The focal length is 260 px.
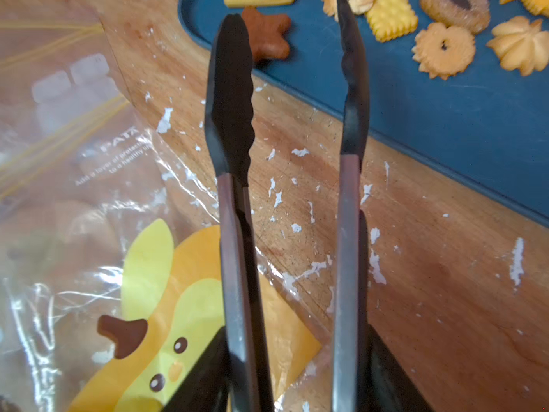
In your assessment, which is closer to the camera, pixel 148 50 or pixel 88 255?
pixel 88 255

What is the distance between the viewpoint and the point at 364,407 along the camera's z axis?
0.07m

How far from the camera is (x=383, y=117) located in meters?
0.18

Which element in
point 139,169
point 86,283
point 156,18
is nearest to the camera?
point 86,283

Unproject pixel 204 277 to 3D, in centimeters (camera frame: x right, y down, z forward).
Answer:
(-4.1, 3.9, 16.3)

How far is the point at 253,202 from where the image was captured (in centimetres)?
18.0

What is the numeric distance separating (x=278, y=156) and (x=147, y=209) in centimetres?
9.4

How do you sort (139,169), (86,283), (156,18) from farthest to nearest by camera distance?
1. (156,18)
2. (139,169)
3. (86,283)

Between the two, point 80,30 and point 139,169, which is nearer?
point 139,169

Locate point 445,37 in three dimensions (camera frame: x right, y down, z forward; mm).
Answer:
(126, -115, 175)

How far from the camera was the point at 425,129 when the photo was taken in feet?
0.57

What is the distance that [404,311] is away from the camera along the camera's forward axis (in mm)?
158

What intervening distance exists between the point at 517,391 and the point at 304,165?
17.6cm

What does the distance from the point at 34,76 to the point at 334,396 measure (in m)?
0.28

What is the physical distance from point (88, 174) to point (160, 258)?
80mm

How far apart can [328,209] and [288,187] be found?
30 mm

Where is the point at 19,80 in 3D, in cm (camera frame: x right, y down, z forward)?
(-18.9, -8.8, 20.8)

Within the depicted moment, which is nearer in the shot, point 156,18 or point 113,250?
point 113,250

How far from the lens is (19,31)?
220mm

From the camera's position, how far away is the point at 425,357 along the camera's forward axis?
15.2cm

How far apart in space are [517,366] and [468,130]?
13.9 cm

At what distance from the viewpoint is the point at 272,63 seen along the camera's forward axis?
0.19 metres

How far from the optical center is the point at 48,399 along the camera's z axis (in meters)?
0.14
